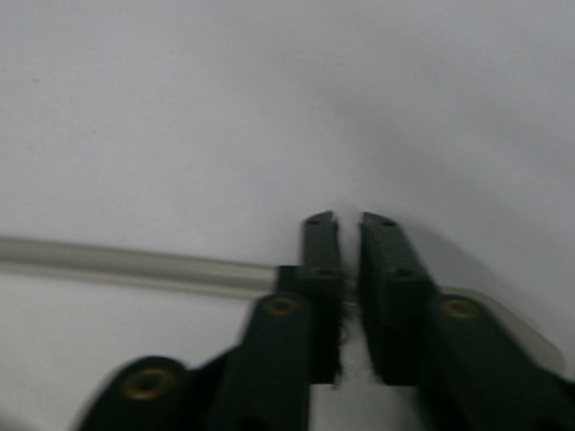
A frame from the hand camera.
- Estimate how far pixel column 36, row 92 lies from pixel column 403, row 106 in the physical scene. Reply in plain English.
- It comes to 125 mm.
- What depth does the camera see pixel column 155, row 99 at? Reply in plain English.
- Depth: 134 mm.
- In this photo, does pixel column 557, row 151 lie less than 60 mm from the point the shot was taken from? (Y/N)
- N
